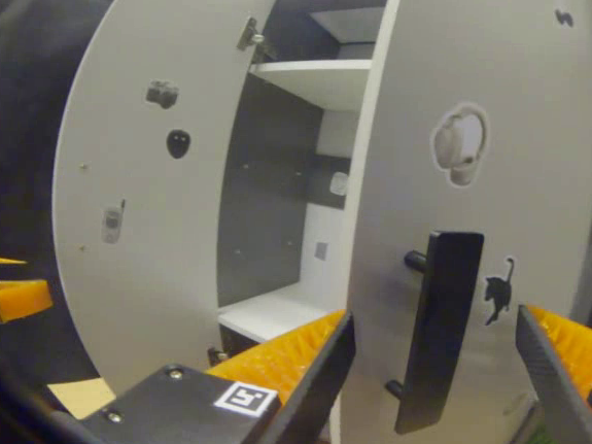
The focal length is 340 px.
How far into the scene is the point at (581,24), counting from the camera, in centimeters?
approximately 17.5 cm
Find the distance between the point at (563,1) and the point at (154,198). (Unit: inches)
approximately 20.0 in
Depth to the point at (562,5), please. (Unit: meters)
approximately 0.162 m
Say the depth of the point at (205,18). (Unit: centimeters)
approximately 34.1 cm
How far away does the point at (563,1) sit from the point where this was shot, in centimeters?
approximately 16.2 cm
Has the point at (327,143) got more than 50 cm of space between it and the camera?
yes
